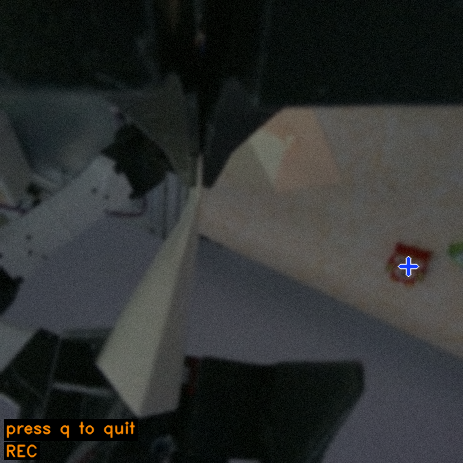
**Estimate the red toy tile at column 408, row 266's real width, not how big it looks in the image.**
5.3 centimeters

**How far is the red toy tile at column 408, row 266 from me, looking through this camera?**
61.8 centimeters

